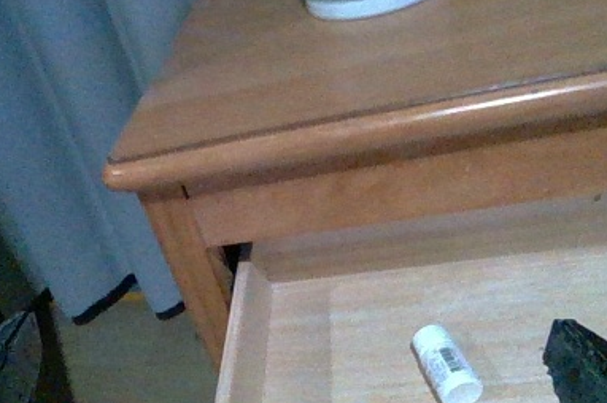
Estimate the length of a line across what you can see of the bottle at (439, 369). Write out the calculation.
Physical size ~ 3.0 cm
Opposite edges: (426, 378), (463, 356)
Size in the image = sqrt((463 - 426)**2 + (378 - 356)**2) = 43 px
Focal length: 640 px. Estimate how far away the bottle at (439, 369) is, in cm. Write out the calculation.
Depth = focal length * physical size / size in the image = 640 * 3.0 / 43 = 44.7 cm
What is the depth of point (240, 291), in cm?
50.2
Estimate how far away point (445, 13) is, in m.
0.497
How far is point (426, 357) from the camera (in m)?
0.458
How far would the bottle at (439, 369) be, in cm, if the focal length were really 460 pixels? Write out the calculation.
Depth = focal length * physical size / size in the image = 460 * 3.0 / 43 = 32.1 cm
